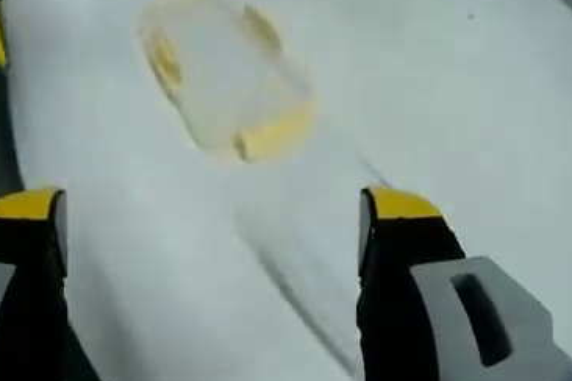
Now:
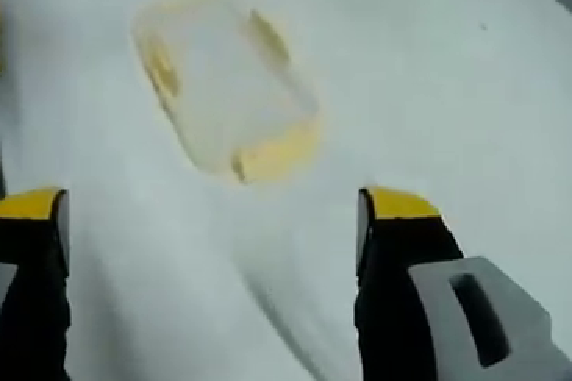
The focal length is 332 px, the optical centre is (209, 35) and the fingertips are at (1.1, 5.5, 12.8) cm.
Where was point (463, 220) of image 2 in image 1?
[458, 203]
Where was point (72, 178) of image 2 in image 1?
[72, 176]
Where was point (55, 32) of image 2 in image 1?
[61, 35]
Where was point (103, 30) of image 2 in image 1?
[106, 31]
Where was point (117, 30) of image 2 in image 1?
[121, 30]
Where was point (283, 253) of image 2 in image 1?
[285, 223]
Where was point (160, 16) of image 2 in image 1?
[160, 15]
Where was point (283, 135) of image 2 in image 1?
[280, 116]
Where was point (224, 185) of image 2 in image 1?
[227, 162]
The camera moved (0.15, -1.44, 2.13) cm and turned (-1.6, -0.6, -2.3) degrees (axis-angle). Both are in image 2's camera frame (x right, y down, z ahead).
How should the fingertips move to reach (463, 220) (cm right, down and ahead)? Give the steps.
Same point in image 1: (458, 203)
Lens distortion: too large to triangulate
Depth by eye ≈ 16.9 cm
Right of the camera ≈ 19.6 cm
Down from the camera ≈ 14.4 cm
Offset = (right, down, depth) - fingertips = (19.6, 14.4, 16.9) - (1.1, 5.5, 12.8) = (18.5, 8.9, 4.1) cm
Between the fingers? no
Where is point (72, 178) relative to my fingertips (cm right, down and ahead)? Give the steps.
Same point in image 1: (72, 176)
Lens distortion: too large to triangulate
Depth by eye ≈ 19.4 cm
Right of the camera ≈ -9.2 cm
Down from the camera ≈ 9.7 cm
Offset = (right, down, depth) - fingertips = (-9.2, 9.7, 19.4) - (1.1, 5.5, 12.8) = (-10.3, 4.2, 6.6) cm
Between the fingers? no
